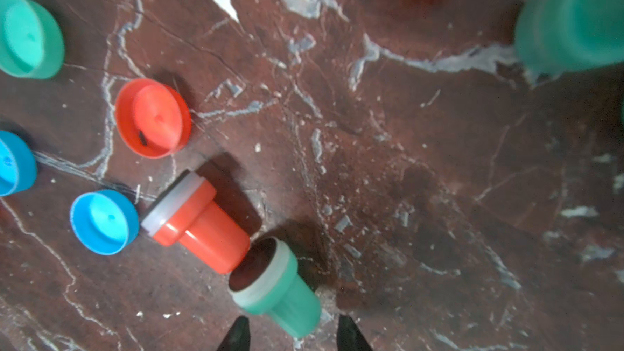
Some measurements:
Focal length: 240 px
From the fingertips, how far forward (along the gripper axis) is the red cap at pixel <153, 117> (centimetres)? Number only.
3.1
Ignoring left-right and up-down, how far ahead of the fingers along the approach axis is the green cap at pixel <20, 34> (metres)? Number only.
0.043
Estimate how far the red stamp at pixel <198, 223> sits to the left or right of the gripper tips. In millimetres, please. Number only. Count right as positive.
-33
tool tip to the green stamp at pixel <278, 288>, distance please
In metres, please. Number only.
0.025
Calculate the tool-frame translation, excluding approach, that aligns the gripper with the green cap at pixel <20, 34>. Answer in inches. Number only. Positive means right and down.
(-4.2, -3.9)
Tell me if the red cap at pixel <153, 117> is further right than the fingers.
No
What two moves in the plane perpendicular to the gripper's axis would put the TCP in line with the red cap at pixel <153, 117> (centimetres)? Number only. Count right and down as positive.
(-5.5, -7.1)
